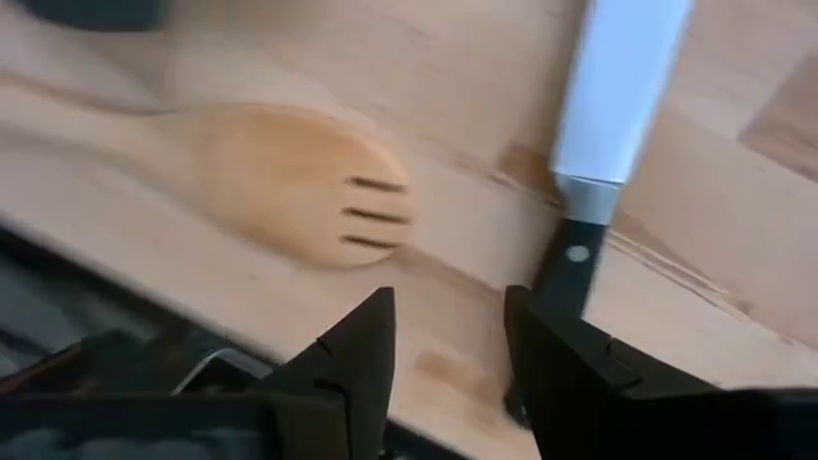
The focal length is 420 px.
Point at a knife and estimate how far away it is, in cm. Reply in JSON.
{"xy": [632, 27], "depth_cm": 11.8}
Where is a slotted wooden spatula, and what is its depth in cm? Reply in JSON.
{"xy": [274, 166], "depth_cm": 16.2}
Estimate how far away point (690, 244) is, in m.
0.15
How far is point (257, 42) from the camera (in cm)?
15.2
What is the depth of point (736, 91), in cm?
12.6
